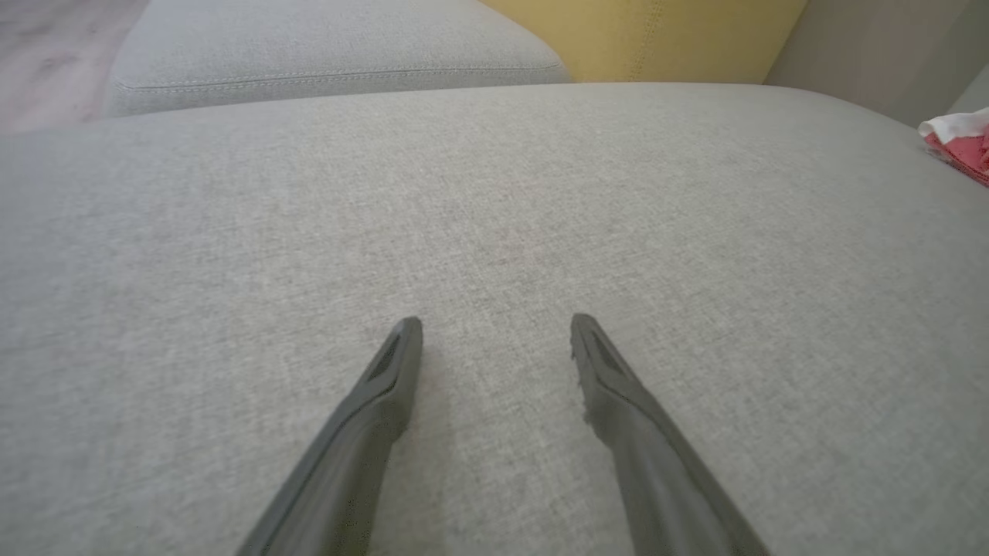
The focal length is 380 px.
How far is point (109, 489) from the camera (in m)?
0.076
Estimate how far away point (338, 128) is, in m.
0.199
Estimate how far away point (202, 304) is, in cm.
11.0
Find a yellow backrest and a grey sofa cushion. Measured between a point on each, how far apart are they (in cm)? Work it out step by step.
Yellow backrest: pixel (620, 39), depth ~ 49.4 cm
Grey sofa cushion: pixel (218, 51), depth ~ 35.9 cm
Offset in the image plane ~ 45.1 cm
Depth offset = 49.4 - 35.9 = 13.5 cm
Straight-line distance = sqrt(offset in the image plane**2 + depth offset**2) = sqrt(45.1**2 + 13.5**2) = 47.1 cm
